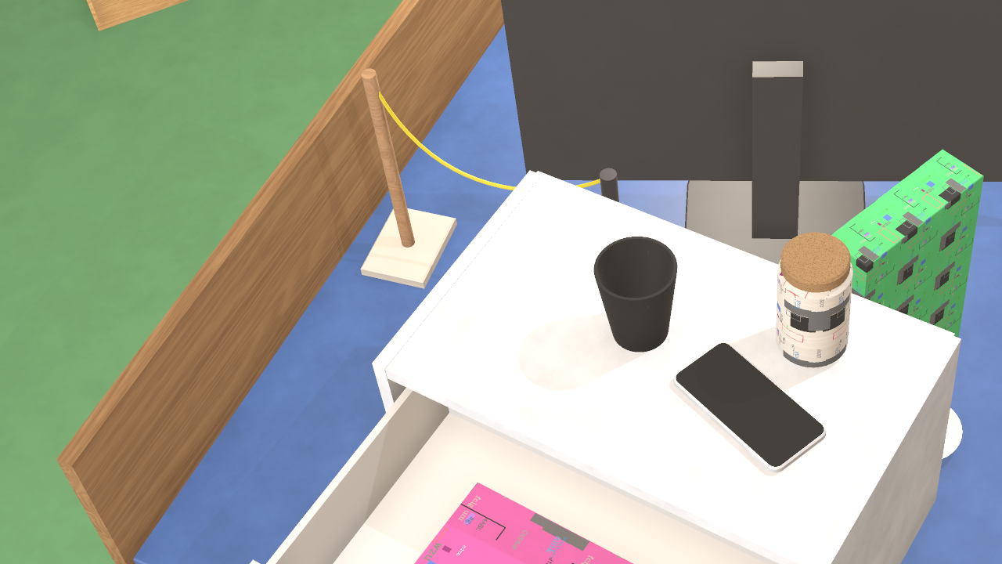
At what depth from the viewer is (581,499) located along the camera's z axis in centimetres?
166.9

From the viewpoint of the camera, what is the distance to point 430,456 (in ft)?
5.651

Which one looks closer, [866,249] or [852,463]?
[852,463]

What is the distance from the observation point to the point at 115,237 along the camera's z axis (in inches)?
119.50

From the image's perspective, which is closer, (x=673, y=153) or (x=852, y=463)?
(x=852, y=463)

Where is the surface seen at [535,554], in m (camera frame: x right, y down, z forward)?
(0.032, 0.260, 1.594)

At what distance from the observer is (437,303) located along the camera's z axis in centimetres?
168.1

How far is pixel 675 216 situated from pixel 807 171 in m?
0.191

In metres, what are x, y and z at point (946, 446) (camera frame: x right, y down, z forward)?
(0.486, 0.180, 1.829)

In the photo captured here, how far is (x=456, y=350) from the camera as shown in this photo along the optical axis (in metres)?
1.640

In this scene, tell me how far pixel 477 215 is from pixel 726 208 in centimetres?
31.4

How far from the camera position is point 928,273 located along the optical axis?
173.6cm

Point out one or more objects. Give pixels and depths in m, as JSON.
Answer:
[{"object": "jar", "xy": [813, 299], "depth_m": 1.495}, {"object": "cup", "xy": [637, 279], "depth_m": 1.618}]

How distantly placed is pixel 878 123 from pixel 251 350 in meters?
0.774

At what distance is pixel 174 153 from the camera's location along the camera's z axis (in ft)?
10.366

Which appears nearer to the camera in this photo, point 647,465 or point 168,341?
point 647,465

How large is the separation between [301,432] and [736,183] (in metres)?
0.627

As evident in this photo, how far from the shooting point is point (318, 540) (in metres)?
1.610
